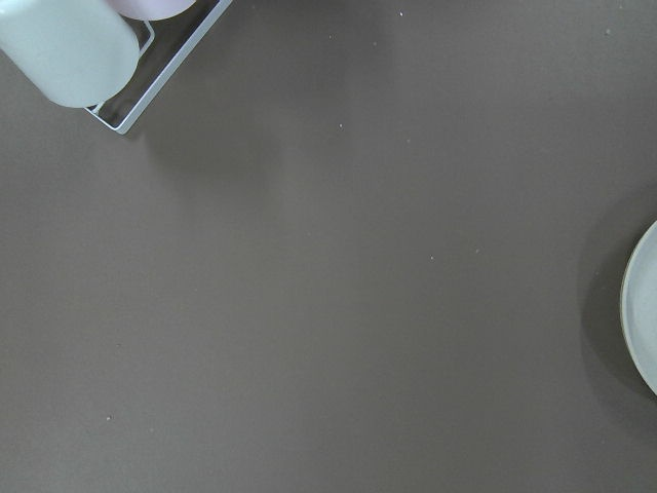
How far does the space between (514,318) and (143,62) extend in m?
0.389

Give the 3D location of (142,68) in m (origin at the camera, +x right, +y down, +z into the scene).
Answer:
(-0.161, -0.156, 0.412)

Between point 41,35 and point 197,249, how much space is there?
189 mm

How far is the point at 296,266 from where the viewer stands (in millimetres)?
410

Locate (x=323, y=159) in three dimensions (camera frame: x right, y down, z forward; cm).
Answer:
(-0.4, -7.7, 41.3)

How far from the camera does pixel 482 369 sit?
40.8 cm

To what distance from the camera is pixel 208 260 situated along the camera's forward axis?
0.410m

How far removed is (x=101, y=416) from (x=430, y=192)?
1.118 feet

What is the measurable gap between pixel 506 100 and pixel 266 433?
354mm

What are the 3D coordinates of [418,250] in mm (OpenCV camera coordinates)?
(77, 1, 411)

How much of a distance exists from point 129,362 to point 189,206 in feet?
0.466

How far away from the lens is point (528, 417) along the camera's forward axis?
0.408 m

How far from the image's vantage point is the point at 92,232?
1.348 ft

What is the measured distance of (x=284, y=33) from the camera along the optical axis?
415 mm

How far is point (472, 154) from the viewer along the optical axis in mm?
413

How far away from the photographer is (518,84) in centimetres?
41.5

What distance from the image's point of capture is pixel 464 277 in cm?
41.0

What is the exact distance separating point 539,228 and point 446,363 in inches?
5.55
